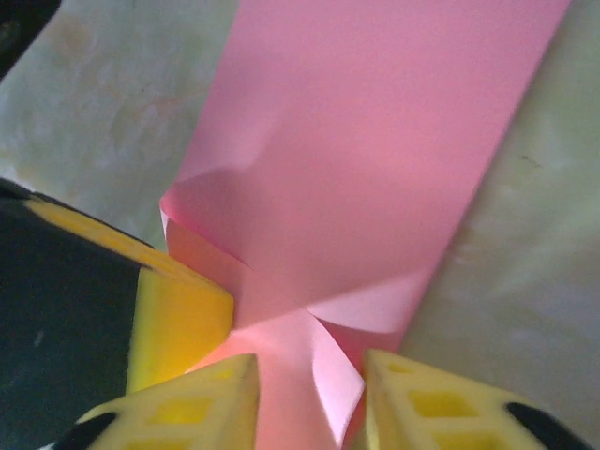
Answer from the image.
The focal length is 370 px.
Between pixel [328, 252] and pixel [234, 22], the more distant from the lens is pixel [234, 22].
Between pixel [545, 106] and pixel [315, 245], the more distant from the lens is pixel [315, 245].
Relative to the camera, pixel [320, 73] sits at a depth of 11.4 cm.
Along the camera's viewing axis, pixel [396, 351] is 9.6 cm out.
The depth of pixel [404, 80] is 10.2 cm.
